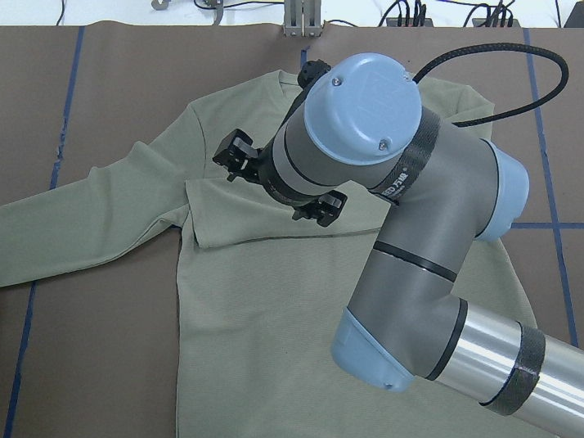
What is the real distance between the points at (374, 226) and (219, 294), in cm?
26.2
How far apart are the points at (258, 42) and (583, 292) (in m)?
0.69
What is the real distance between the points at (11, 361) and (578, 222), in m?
0.88
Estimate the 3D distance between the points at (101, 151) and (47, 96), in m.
0.16
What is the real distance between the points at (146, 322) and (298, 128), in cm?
48.1
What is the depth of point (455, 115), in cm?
96.8
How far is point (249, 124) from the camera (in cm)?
96.3
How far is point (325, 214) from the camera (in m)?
0.64
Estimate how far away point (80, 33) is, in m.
1.03
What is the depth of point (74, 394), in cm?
79.9
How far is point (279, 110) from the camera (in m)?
0.97
